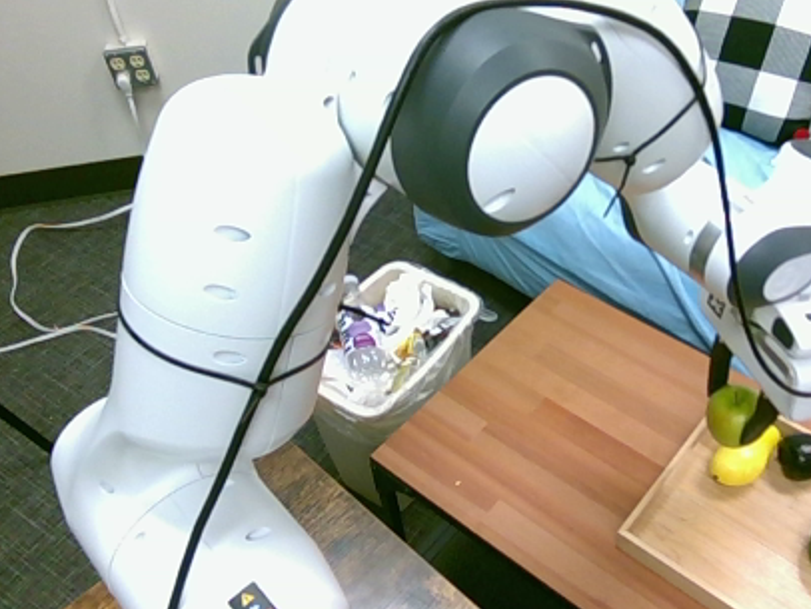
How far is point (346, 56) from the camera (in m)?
0.38
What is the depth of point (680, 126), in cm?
46.9
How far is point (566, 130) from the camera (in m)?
0.35
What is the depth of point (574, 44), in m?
0.36
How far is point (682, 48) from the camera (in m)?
0.45
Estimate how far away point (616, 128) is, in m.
0.46
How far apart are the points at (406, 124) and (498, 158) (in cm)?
4.4
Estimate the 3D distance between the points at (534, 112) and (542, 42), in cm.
3.2
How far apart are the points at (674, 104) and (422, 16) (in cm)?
16.9
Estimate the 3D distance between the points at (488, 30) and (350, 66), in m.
0.08
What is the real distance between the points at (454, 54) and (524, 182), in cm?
6.2
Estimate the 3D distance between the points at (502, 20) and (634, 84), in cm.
11.6
